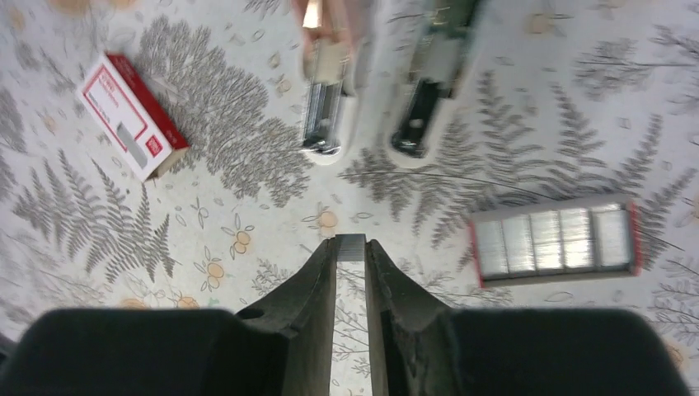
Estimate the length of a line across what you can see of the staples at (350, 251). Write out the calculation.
Actual size: about 1.1 cm
Edge pixels: (350, 234), (351, 261)
Size in the image = sqrt((351 - 350)^2 + (261 - 234)^2) = 27 px
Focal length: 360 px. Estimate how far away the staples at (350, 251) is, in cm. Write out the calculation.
Distance from the camera = focal length * actual size / size in the image = 360 * 1.1 / 27 = 14.7 cm
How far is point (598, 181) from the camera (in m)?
0.162
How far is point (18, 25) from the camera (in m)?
0.231
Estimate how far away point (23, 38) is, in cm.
23.3
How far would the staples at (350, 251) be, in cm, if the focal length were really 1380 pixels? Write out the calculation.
Distance from the camera = focal length * actual size / size in the image = 1380 * 1.1 / 27 = 56.2 cm
